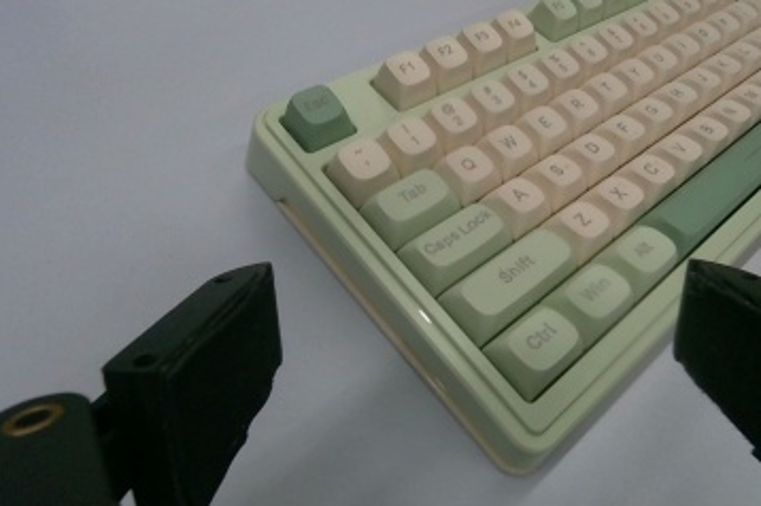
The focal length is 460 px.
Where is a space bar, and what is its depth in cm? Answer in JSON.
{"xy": [689, 213], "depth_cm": 15.1}
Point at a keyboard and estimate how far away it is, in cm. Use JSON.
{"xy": [581, 145], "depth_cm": 16.3}
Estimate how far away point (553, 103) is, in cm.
17.5
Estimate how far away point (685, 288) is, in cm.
9.0
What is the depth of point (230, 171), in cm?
18.4
